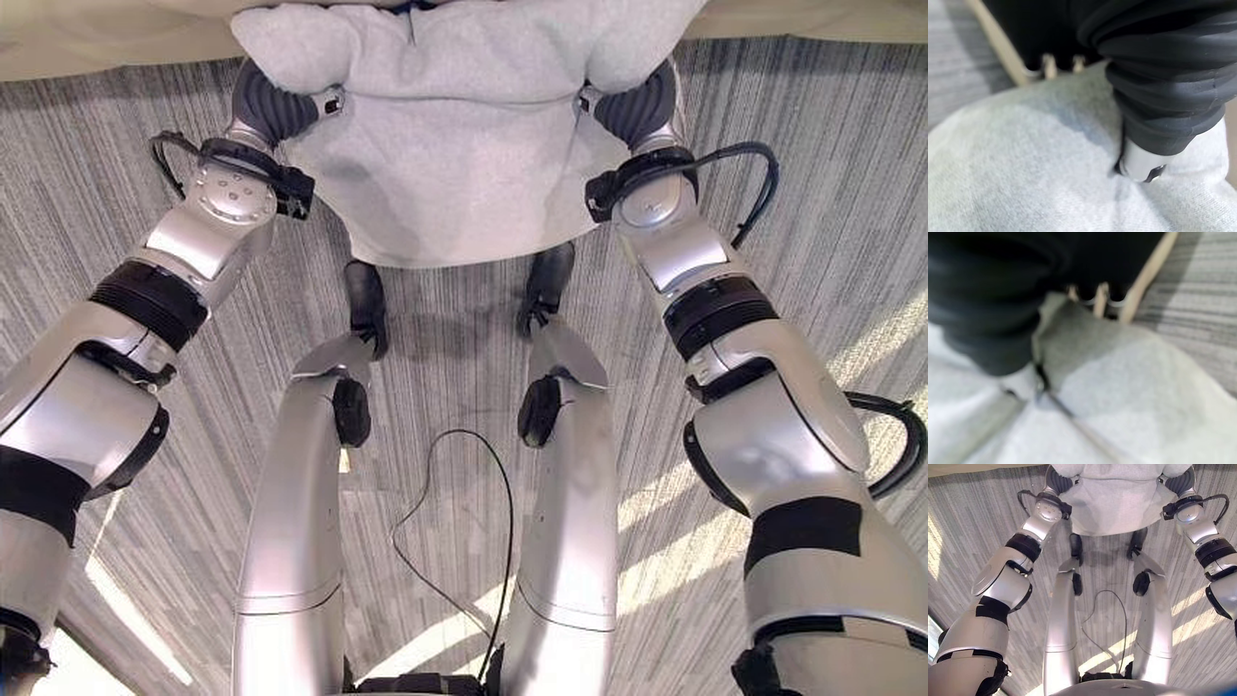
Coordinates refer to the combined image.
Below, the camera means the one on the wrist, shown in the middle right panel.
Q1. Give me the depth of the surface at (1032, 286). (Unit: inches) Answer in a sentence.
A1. The camera is separated from the surface at (1032, 286) by 2.7 in.

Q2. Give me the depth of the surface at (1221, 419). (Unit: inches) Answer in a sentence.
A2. The camera is separated from the surface at (1221, 419) by 4.4 in.

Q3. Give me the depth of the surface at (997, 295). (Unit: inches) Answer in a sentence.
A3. The camera is separated from the surface at (997, 295) by 2.4 in.

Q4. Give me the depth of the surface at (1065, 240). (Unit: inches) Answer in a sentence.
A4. The camera is separated from the surface at (1065, 240) by 2.4 in.

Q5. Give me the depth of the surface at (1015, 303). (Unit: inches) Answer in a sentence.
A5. The camera is separated from the surface at (1015, 303) by 2.7 in.

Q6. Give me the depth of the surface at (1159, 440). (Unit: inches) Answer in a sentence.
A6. The camera is separated from the surface at (1159, 440) by 4.2 in.

